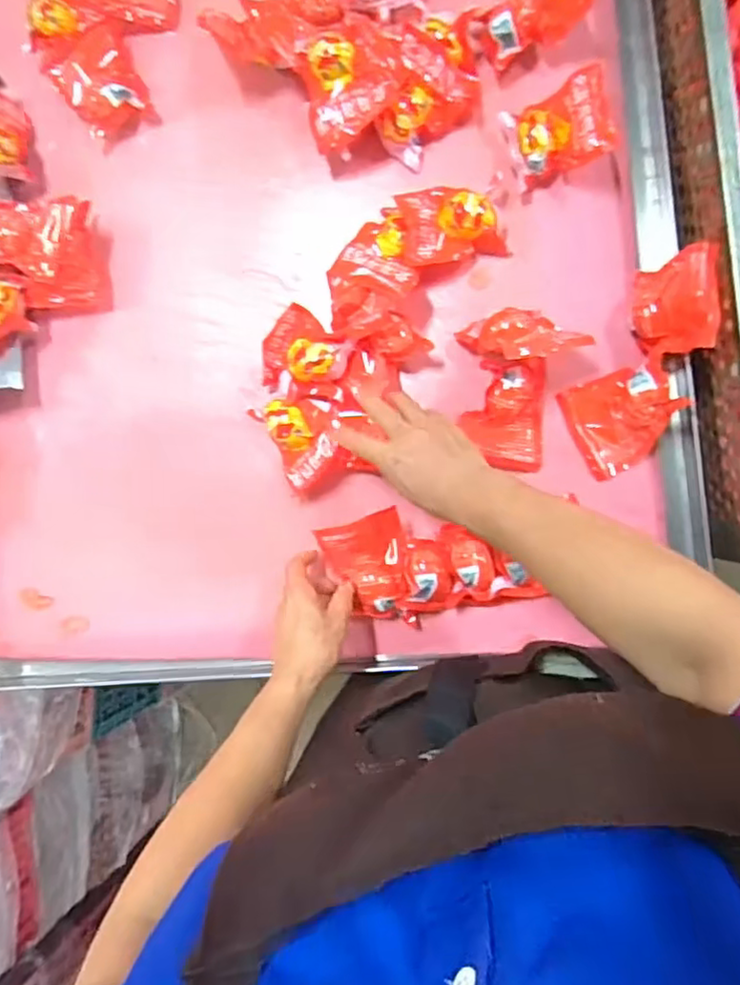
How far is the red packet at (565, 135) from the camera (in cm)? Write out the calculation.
Edge pixels: (508, 155), (610, 101)
True size ≈ 11.4 cm
Apparent size = √((610 - 508)² + (155 - 101)²) = 115 px
Focal length ≈ 650 px
Depth = focal length × true size / apparent size = 650 × 11.4 / 115 = 64.4 cm
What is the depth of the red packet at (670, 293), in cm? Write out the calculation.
Edge pixels: (686, 245), (686, 355)
True size ≈ 10.2 cm
Apparent size = 355 - 245 = 110 px
Depth = focal length × true size / apparent size = 650 × 10.2 / 110 = 60.3 cm
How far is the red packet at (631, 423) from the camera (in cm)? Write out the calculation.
Edge pixels: (580, 454), (687, 399)
True size ≈ 11.8 cm
Apparent size = √((687 - 580)² + (454 - 399)²) = 120 px
Depth = focal length × true size / apparent size = 650 × 11.8 / 120 = 63.9 cm
